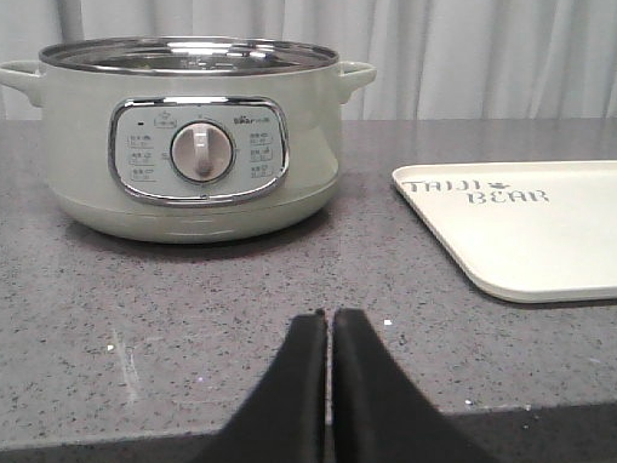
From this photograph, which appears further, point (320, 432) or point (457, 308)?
point (457, 308)

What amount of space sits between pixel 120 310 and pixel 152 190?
0.082 metres

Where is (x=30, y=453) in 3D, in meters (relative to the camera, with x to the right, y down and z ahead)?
(-0.122, 0.098, 0.274)

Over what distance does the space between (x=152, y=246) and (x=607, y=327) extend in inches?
12.47

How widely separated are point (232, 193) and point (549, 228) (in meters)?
0.266

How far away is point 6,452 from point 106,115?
0.215 metres

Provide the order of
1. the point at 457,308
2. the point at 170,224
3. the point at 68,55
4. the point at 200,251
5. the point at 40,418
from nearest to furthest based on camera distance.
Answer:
1. the point at 40,418
2. the point at 457,308
3. the point at 170,224
4. the point at 200,251
5. the point at 68,55

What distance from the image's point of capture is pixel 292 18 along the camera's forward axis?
81.6cm

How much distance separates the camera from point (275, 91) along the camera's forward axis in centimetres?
41.1

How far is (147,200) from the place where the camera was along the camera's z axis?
40.6cm

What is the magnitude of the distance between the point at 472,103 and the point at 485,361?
0.643 m

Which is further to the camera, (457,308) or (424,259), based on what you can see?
(424,259)

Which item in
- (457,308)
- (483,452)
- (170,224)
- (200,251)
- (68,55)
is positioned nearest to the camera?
(483,452)

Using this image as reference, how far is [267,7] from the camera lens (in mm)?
833

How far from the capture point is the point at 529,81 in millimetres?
906

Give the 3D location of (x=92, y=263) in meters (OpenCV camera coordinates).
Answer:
(-0.152, 0.022, 0.431)

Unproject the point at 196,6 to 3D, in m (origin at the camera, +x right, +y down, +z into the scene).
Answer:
(-0.149, -0.302, 0.796)

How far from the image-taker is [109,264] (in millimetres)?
430

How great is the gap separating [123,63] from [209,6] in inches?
11.45

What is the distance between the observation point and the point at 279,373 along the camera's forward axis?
93mm

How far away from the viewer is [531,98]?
912 millimetres

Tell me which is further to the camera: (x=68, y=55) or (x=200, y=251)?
(x=68, y=55)

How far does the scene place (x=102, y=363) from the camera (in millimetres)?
327
